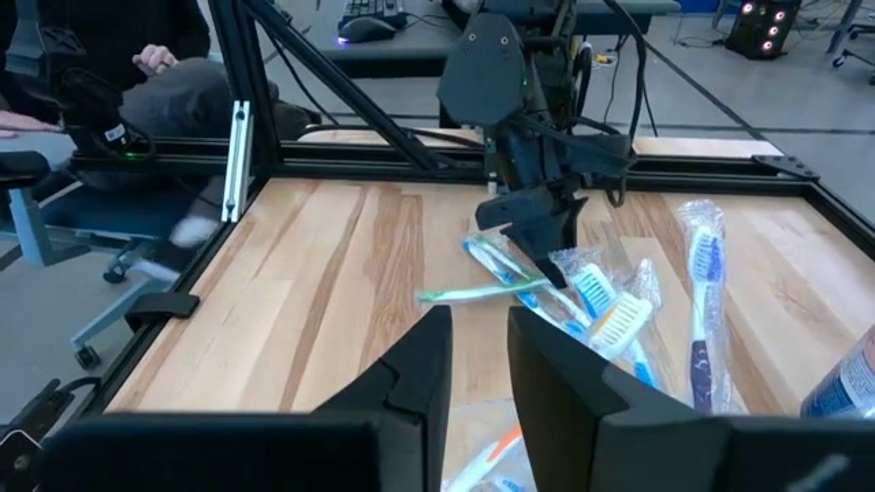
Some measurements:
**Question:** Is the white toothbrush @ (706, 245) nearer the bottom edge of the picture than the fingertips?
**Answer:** no

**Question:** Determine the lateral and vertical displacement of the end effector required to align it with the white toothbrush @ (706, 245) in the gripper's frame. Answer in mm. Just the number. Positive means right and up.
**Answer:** [133, -26]

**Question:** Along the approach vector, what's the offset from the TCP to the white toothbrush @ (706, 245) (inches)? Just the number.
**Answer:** 4.9

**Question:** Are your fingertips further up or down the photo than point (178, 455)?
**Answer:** up

